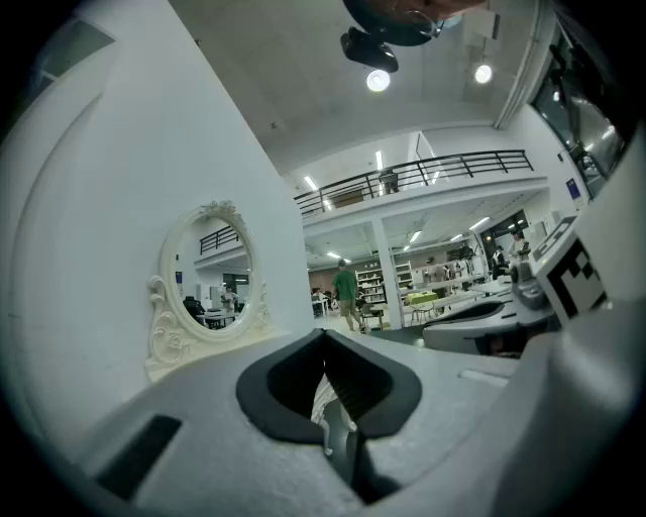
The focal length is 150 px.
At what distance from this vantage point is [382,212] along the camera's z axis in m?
2.29

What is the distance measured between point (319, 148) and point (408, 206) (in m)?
2.26

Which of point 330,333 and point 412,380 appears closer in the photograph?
point 412,380

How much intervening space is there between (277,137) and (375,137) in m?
2.12

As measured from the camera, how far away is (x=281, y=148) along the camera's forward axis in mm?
2904

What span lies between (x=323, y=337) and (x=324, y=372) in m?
0.03

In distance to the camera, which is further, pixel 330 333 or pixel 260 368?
pixel 330 333

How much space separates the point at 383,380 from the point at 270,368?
5.0 cm

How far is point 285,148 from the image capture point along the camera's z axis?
114.25 inches

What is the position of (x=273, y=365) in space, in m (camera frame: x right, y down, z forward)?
(-0.023, 0.051, 0.060)

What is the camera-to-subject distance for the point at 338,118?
2377 millimetres

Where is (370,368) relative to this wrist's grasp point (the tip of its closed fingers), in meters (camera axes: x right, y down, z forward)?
(0.015, -0.001, -0.050)

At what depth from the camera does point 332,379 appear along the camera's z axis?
8.7 centimetres

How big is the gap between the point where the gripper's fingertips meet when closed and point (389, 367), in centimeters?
5.9

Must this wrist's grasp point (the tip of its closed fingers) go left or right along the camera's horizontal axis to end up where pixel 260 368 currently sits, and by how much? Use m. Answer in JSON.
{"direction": "left", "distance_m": 0.036}

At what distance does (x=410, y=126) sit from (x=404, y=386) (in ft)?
13.44

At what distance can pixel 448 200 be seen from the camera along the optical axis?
1.95 metres

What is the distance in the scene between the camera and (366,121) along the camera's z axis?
241.0cm

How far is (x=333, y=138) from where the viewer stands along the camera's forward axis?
2.74 metres

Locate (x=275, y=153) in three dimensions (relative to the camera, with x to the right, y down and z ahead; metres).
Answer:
(-1.073, -2.339, 2.992)

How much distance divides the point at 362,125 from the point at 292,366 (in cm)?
375.1

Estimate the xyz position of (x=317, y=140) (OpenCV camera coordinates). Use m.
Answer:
(-0.103, -2.470, 2.778)

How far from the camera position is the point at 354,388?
66 mm
